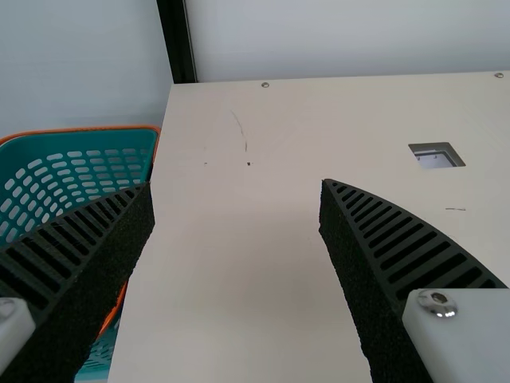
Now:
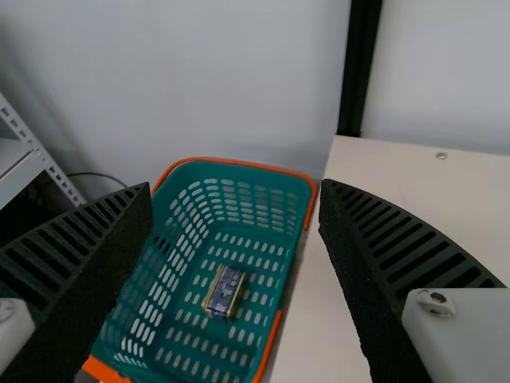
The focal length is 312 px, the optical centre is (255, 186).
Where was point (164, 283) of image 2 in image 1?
hidden
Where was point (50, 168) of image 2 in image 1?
out of view
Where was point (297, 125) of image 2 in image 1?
[138, 86]
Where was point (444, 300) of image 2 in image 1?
on the gripper
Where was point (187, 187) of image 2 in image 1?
[26, 166]
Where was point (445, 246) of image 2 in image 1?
on the gripper
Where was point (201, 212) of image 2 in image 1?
[52, 195]
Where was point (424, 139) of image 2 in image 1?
[253, 79]
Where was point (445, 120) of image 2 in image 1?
[264, 58]
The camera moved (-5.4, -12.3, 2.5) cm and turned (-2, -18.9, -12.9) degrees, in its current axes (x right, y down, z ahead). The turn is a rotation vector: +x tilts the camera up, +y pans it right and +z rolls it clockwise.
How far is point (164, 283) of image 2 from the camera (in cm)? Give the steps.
In image 1: hidden, so can't triangulate
Estimated depth ≈ 57.1 cm
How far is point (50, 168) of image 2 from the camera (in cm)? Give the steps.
In image 1: out of view, so can't triangulate
Estimated depth ≈ 84.0 cm
